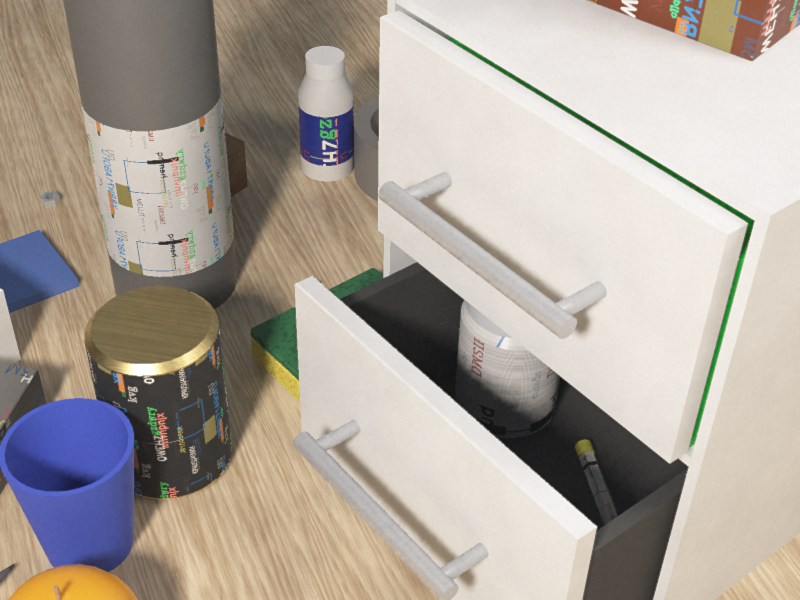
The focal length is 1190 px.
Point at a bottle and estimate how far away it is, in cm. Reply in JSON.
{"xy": [326, 116], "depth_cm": 91.8}
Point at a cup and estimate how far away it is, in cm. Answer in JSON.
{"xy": [72, 461], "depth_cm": 67.1}
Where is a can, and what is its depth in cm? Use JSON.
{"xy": [164, 385], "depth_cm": 64.1}
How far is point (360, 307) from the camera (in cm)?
67.5
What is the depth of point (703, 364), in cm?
50.2
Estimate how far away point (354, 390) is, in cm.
63.7
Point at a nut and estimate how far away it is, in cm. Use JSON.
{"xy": [50, 199], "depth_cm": 92.0}
